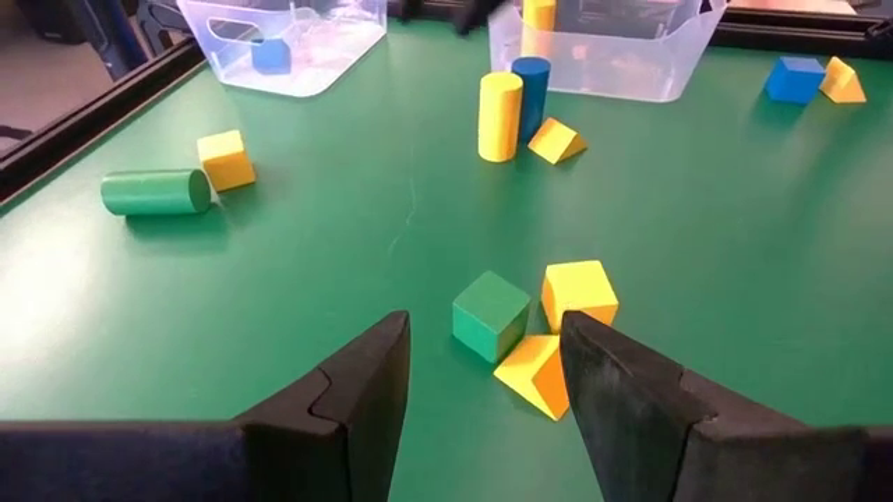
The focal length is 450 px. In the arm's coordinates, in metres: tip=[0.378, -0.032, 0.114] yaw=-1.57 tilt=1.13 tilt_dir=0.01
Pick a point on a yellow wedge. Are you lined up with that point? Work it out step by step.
Yellow wedge: pixel (535, 375)
Where the gripper would land if lowered straight down: (479, 498)
Error right in the image ~ 0.028 m
Error up in the image ~ 0.047 m
Image right, in the arm's axes = (cos(yaw), sin(yaw)) = (cos(-1.57), sin(-1.57)) = (0.001, -1.000)
Image up, in the arm's axes = (-sin(yaw), cos(yaw)) = (1.000, 0.001)
Move = error right * image right + error up * image up = 0.028 * (0.001, -1.000) + 0.047 * (1.000, 0.001) = (0.047, -0.028) m
New position = tip + move = (0.378, -0.032) + (0.047, -0.028) = (0.425, -0.060) m
Distance to move = sqrt(0.047**2 + (-0.028)**2) = 0.055 m
Lined up (within 0.02 m)? 0.055 >= 0.02, so no
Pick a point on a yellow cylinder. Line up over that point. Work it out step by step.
Yellow cylinder: pixel (498, 115)
Where the gripper would land if lowered straight down: (479, 498)
Error right in the image ~ 0.024 m
Error up in the image ~ 0.240 m
Image right, in the arm's axes = (cos(yaw), sin(yaw)) = (cos(-1.57), sin(-1.57)) = (0.001, -1.000)
Image up, in the arm's axes = (-sin(yaw), cos(yaw)) = (1.000, 0.001)
Move = error right * image right + error up * image up = 0.024 * (0.001, -1.000) + 0.240 * (1.000, 0.001) = (0.240, -0.024) m
New position = tip + move = (0.378, -0.032) + (0.240, -0.024) = (0.618, -0.056) m
Distance to move = sqrt(0.240**2 + (-0.024)**2) = 0.241 m
Lined up before moving (within 0.02 m)? 0.241 >= 0.02, so no
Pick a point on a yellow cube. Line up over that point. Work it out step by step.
Yellow cube: pixel (578, 290)
Where the gripper would land if lowered straight down: (479, 498)
Error right in the image ~ 0.054 m
Error up in the image ~ 0.087 m
Image right, in the arm's axes = (cos(yaw), sin(yaw)) = (cos(-1.57), sin(-1.57)) = (0.001, -1.000)
Image up, in the arm's axes = (-sin(yaw), cos(yaw)) = (1.000, 0.001)
Move = error right * image right + error up * image up = 0.054 * (0.001, -1.000) + 0.087 * (1.000, 0.001) = (0.087, -0.054) m
New position = tip + move = (0.378, -0.032) + (0.087, -0.054) = (0.465, -0.086) m
Distance to move = sqrt(0.087**2 + (-0.054)**2) = 0.102 m
Lined up before moving (within 0.02 m)? 0.102 >= 0.02, so no
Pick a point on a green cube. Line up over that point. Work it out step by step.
Green cube: pixel (490, 314)
Where the gripper would land if lowered straight down: (479, 498)
Error right in the image ~ 0.008 m
Error up in the image ~ 0.074 m
Image right, in the arm's axes = (cos(yaw), sin(yaw)) = (cos(-1.57), sin(-1.57)) = (0.001, -1.000)
Image up, in the arm's axes = (-sin(yaw), cos(yaw)) = (1.000, 0.001)
Move = error right * image right + error up * image up = 0.008 * (0.001, -1.000) + 0.074 * (1.000, 0.001) = (0.074, -0.008) m
New position = tip + move = (0.378, -0.032) + (0.074, -0.008) = (0.452, -0.040) m
Distance to move = sqrt(0.074**2 + (-0.008)**2) = 0.074 m
Lined up before moving (within 0.02 m)? 0.074 >= 0.02, so no
